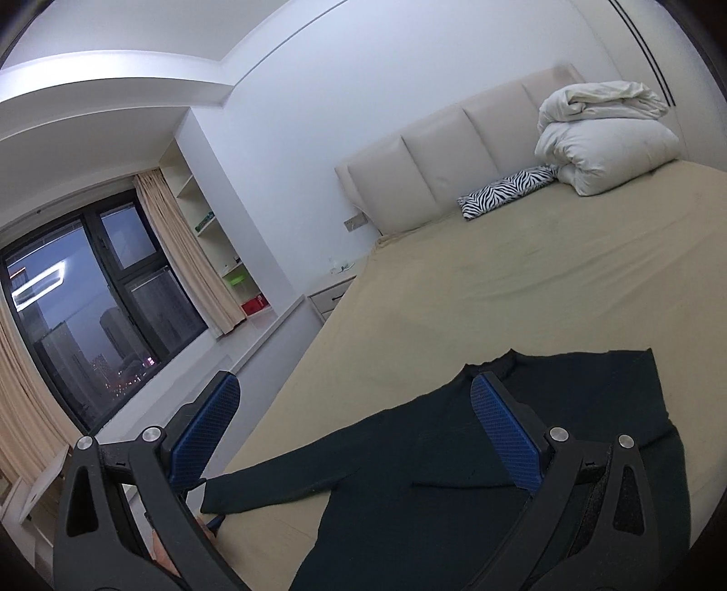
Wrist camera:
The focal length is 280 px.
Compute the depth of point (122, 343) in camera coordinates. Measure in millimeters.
1761mm
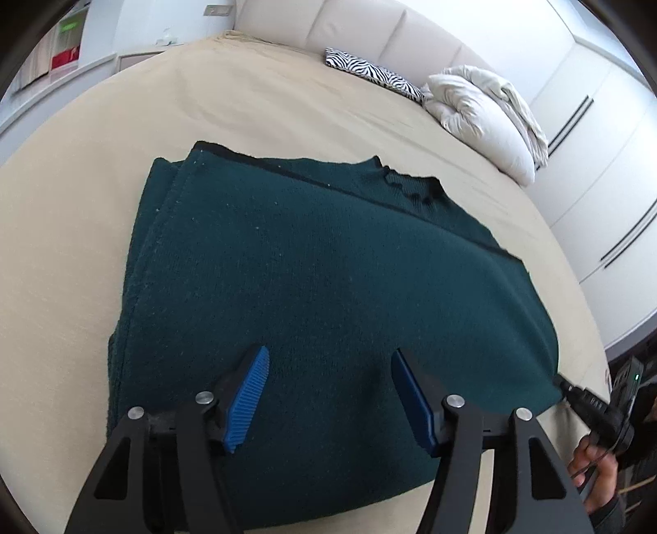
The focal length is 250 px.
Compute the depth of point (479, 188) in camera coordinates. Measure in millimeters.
509mm
